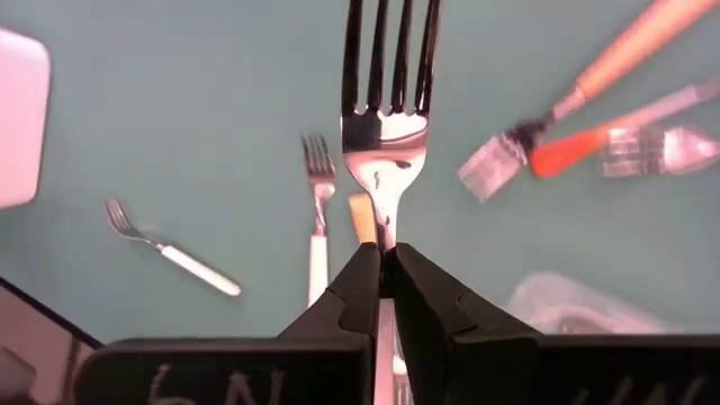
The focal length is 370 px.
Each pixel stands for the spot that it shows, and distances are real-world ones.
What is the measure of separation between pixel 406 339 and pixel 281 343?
58 millimetres

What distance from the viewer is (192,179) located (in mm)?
341

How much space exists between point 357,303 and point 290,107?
0.254 m

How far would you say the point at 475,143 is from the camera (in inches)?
10.24

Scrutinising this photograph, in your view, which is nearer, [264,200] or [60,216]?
[264,200]

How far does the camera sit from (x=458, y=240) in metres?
0.275

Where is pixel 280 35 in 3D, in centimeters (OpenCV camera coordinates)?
(-6.2, -13.1, 29.1)

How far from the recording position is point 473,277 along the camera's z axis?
276 mm

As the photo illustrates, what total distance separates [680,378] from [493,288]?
251 mm

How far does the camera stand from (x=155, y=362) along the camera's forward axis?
0.110 feet

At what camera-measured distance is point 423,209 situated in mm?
279

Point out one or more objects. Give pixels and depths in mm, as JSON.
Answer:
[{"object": "held fork", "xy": [386, 132], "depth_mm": 109}]

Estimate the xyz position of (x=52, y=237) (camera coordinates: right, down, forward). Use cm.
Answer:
(-35.5, 4.4, 42.1)

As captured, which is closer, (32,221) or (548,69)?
(548,69)

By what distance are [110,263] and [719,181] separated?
525 millimetres

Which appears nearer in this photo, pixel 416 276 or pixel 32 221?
pixel 416 276

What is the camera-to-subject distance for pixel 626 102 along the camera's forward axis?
8.97 inches

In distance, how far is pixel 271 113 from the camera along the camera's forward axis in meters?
0.305
